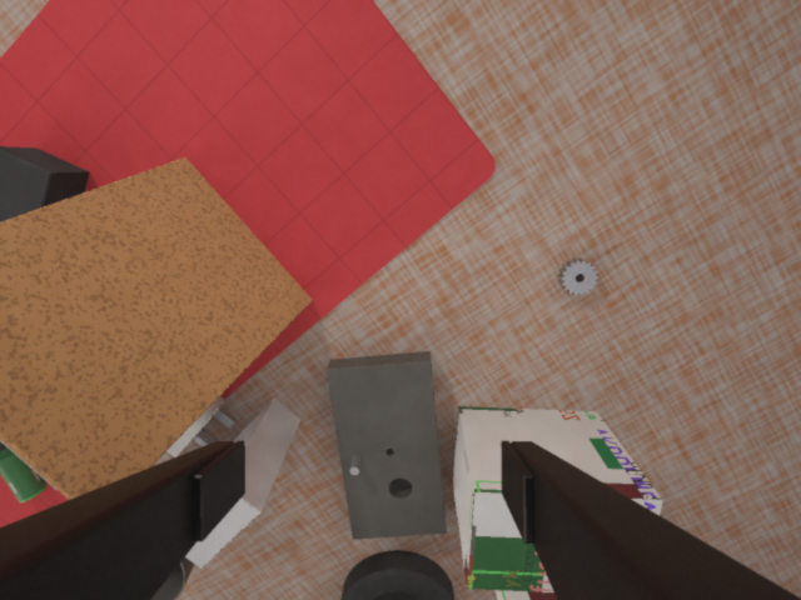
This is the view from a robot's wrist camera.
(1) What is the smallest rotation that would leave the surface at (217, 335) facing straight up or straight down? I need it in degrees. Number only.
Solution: 67
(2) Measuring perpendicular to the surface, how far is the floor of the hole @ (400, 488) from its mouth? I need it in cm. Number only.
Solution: 1
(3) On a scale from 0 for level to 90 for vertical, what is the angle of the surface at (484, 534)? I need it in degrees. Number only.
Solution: 0
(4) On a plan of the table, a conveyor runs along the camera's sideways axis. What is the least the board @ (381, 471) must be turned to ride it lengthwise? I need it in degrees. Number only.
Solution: 84
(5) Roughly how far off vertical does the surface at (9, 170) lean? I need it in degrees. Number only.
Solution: 90
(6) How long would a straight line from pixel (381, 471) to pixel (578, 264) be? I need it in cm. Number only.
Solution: 19
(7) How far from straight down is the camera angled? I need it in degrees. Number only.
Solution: 16
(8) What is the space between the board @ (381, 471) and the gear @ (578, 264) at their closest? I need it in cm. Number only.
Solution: 10
